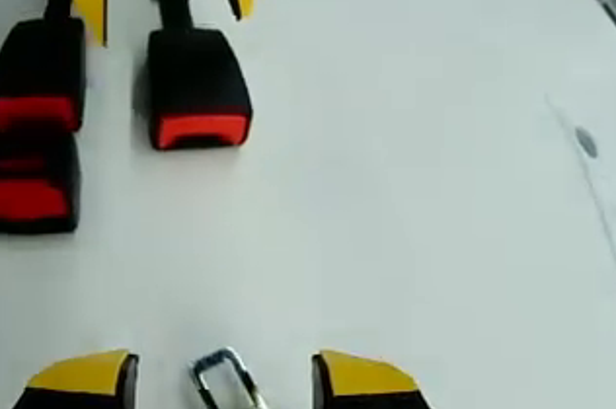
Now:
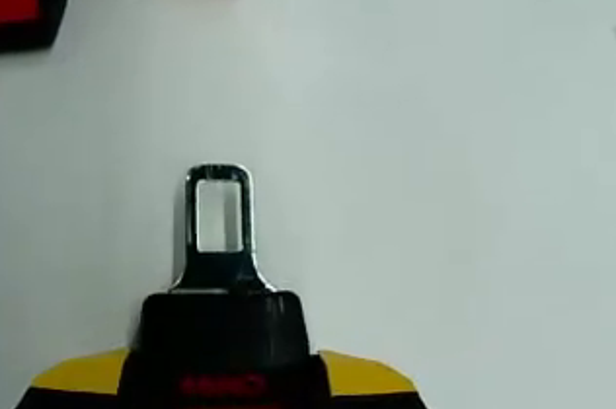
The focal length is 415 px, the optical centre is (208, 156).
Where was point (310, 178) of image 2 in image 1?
[317, 328]
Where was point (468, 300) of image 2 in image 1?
[447, 394]
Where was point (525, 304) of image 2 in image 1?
[493, 384]
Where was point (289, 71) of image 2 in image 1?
[290, 235]
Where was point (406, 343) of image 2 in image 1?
out of view
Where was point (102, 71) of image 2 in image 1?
[128, 252]
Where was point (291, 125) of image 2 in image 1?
[297, 286]
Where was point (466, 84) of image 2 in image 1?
[435, 213]
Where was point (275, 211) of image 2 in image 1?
[293, 360]
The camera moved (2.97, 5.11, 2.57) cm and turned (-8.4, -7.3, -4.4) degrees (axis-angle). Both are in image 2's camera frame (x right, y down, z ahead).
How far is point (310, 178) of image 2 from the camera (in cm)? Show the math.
Same point in image 1: (317, 328)
Lens distortion: too large to triangulate
Estimated depth ≈ 15.7 cm
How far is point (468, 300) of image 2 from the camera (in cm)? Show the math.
Same point in image 1: (447, 394)
Lens distortion: too large to triangulate
Estimated depth ≈ 14.1 cm
